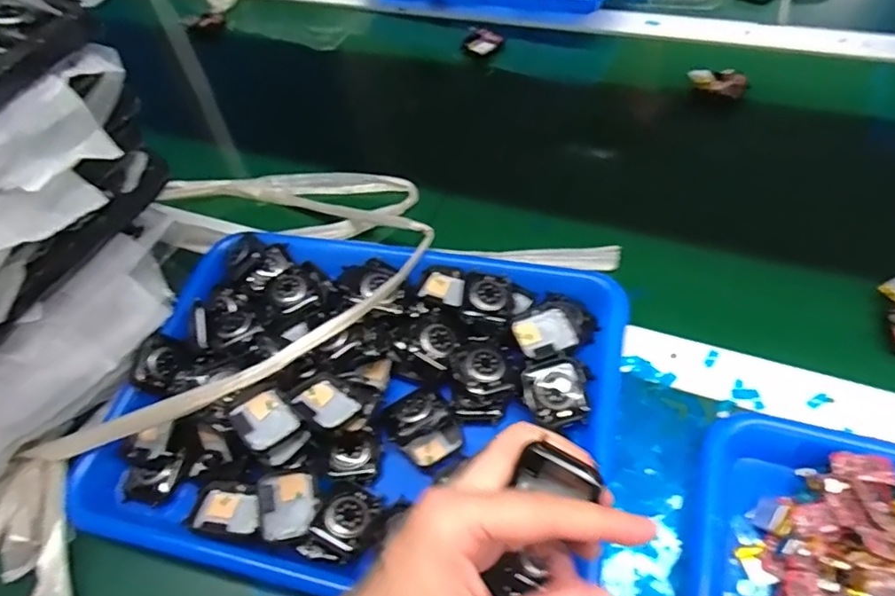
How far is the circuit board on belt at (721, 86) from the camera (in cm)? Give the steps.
Opposite edges: (686, 74), (748, 87)
Real span: about 6.3 cm
Span in pixels = sqrt((748 - 686)^2 + (87 - 74)^2) = 63 px
Focal length: about 560 px
Depth = focal length * real span / span in pixels = 560 * 6.3 / 63 = 56.0 cm
